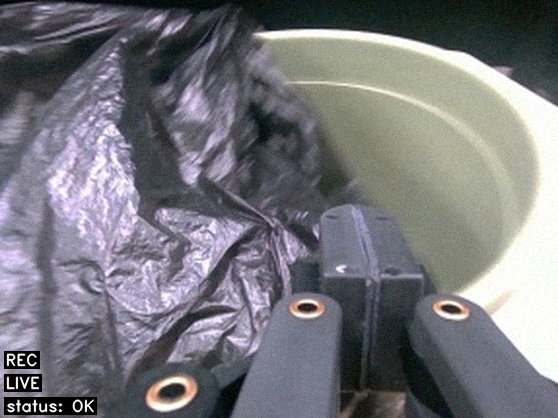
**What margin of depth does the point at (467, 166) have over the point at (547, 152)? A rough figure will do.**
About 0.06 metres.

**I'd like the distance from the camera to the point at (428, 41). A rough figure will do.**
About 1.28 metres.

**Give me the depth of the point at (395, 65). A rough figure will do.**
About 0.24 metres.

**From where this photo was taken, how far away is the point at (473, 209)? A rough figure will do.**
About 0.22 metres.

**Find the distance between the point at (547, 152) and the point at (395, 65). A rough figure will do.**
About 0.11 metres.

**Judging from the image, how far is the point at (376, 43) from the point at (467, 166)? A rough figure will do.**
About 0.09 metres.

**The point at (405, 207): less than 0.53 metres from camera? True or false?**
True.

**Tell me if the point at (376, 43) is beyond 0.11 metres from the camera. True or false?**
True.

